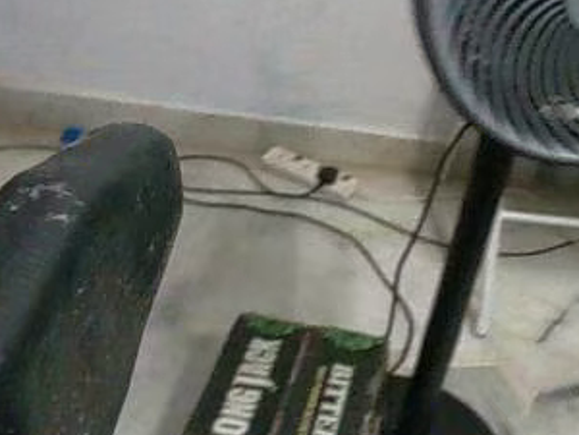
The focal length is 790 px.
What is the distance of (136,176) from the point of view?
85mm

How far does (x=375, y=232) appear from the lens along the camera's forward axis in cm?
129.7

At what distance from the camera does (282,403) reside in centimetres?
86.3

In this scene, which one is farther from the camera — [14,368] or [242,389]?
[242,389]

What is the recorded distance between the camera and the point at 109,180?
0.260ft

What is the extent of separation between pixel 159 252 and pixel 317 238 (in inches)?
46.44

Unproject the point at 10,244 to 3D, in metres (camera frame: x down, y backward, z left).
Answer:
(0.002, -0.069, 0.023)

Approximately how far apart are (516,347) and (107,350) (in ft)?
3.704

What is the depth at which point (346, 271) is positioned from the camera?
1.222 meters

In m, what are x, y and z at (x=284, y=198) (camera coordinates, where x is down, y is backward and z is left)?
(-0.034, -1.342, 0.006)

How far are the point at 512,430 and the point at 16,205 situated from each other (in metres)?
1.045

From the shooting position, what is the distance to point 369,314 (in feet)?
3.807

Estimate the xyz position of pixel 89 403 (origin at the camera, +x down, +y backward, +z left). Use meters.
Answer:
(0.017, -0.077, 0.018)

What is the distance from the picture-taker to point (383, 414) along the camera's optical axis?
0.992m

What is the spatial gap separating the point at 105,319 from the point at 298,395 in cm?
81.3

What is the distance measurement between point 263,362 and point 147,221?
82.7 centimetres

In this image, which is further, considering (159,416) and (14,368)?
(159,416)

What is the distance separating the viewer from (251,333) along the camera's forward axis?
0.933 metres

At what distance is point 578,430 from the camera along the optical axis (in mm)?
1043

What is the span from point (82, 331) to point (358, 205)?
128.2 cm
